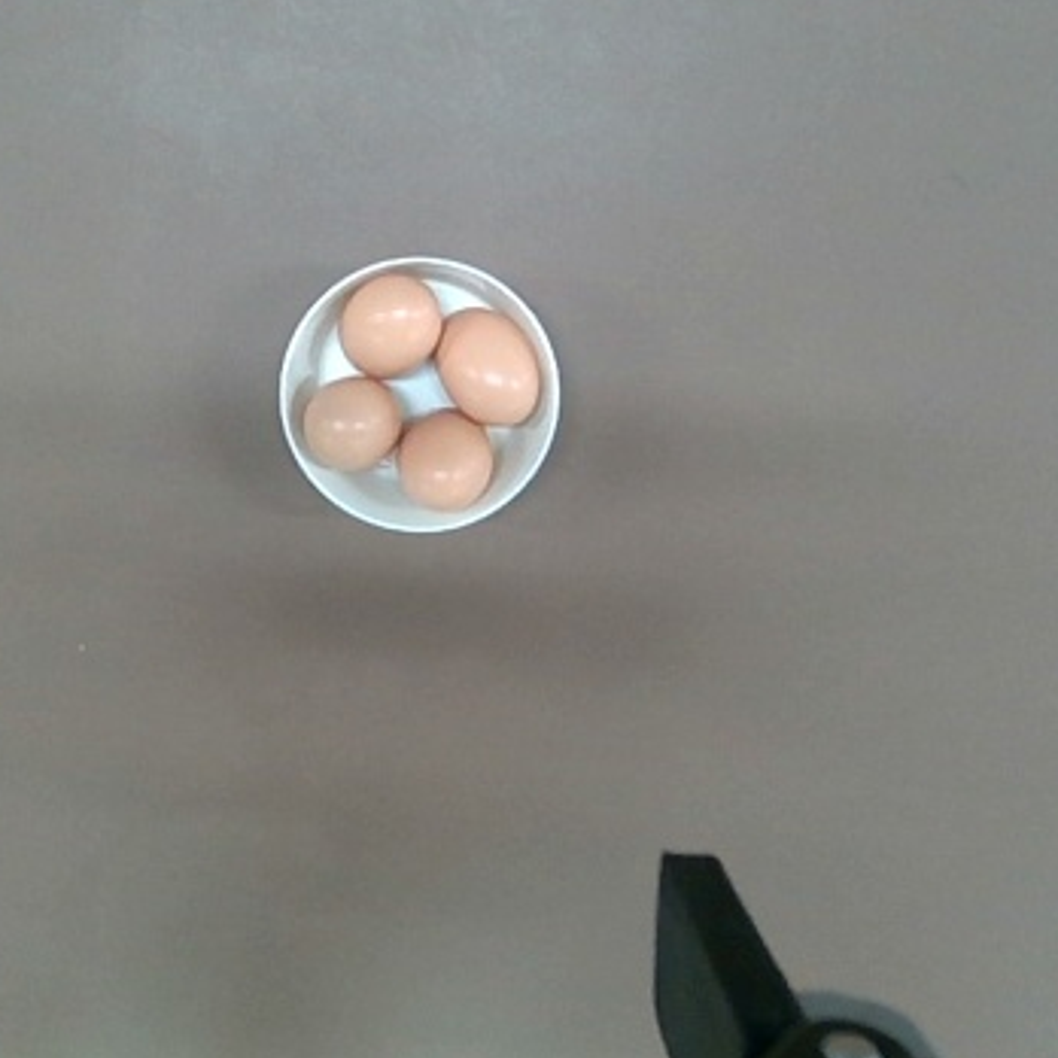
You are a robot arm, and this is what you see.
Which of the top egg located at 387,323 or the white bowl located at 369,497 would a compact lightbox more easily hold for photographing? -> the top egg
When sorting by increasing size, is it an error if the top egg located at 387,323 comes earlier than the white bowl located at 369,497? -> no
